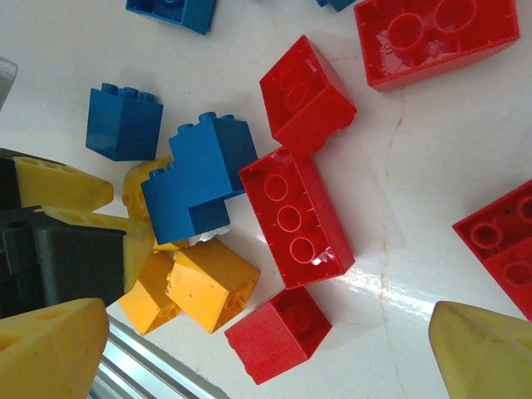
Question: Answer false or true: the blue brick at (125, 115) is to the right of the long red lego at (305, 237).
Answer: False

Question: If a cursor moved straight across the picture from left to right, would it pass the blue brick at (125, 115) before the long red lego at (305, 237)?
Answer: Yes

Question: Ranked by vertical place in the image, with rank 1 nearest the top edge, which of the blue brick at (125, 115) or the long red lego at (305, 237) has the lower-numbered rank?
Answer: The blue brick

